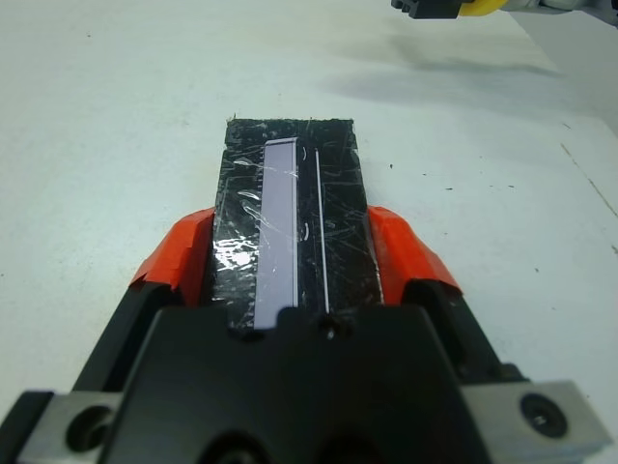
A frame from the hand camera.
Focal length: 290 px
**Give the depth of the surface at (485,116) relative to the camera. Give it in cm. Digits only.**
18.9

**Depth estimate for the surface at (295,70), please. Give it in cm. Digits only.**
20.1

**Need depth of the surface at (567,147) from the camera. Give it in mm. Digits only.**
179

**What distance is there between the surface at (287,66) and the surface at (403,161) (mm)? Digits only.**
111

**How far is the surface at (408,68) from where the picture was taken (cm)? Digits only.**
21.4

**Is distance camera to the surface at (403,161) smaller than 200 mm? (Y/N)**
Y.

